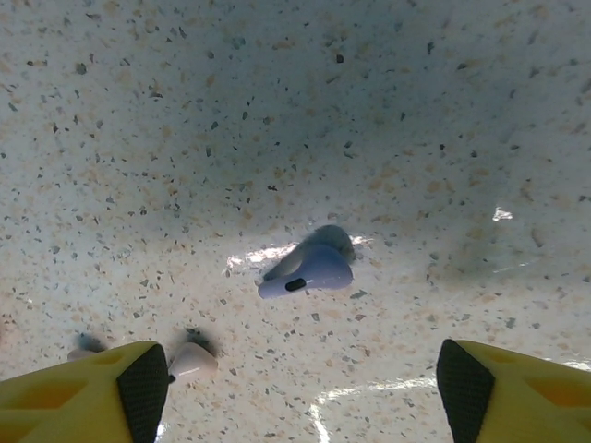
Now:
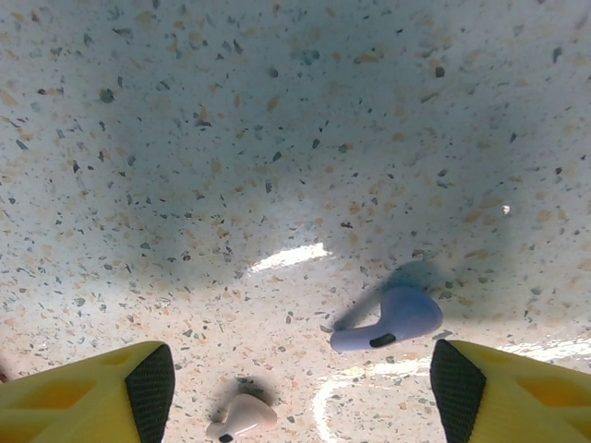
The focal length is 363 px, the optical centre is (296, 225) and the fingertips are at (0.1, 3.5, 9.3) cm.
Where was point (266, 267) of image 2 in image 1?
[208, 223]
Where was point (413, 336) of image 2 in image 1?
[332, 293]
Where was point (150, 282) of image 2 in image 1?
[114, 234]
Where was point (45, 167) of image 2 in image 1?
[31, 127]
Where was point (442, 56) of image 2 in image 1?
[341, 46]
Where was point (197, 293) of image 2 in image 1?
[151, 245]
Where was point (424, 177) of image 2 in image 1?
[333, 148]
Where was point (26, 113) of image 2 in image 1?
[17, 81]
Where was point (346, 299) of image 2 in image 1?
[274, 256]
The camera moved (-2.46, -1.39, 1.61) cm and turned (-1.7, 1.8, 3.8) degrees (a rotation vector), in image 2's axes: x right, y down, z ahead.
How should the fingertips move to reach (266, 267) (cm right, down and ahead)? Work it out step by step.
Same point in image 1: (208, 223)
Lens distortion: small
Corrected for the turn = (208, 223) rotated by (1.7, -1.8, -3.8) degrees = (196, 218)
Disparity in x = 196 − 266 = -70 px
Pixels from centre = 196 − 296 = -100 px
Depth = (focal length × move right − pixels from centre × move ahead) / disparity = (363 × (-2.46) − (-100) × 1.61) / (-70) = (-892.98 − (-161)) / (-70) = -731.98 / (-70) = 10.5 cm
Right of the camera = (x − centre x) × depth / focal length = (266 − 296) × 10.5 / 363 = -0.9 cm
Down from the camera = (y − centre y) × depth / focal length = (267 − 225) × 10.5 / 363 = 1.2 cm
From the fingertips = (right, down, depth) − fingertips = (-0.9, 1.2, 10.5) − (0.1, 3.5, 9.3) = (-1.0, -2.3, 1.2) cm
Between the fingers? no
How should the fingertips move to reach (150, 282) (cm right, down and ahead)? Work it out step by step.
Same point in image 1: (114, 234)
Lens distortion: small
Corrected for the turn = (114, 234) rotated by (1.7, -1.8, -3.8) degrees = (100, 236)
Disparity in x = 100 − 150 = -50 px
Pixels from centre = 100 − 296 = -196 px
Depth = (focal length × move right − pixels from centre × move ahead) / disparity = (363 × (-2.46) − (-196) × 1.61) / (-50) = (-892.98 − (-315.56)) / (-50) = -577.42 / (-50) = 11.5 cm
Right of the camera = (x − centre x) × depth / focal length = (150 − 296) × 11.5 / 363 = -4.6 cm
Down from the camera = (y − centre y) × depth / focal length = (282 − 225) × 11.5 / 363 = 1.8 cm
From the fingertips = (right, down, depth) − fingertips = (-4.6, 1.8, 11.5) − (0.1, 3.5, 9.3) = (-4.7, -1.7, 2.2) cm
Between the fingers? no
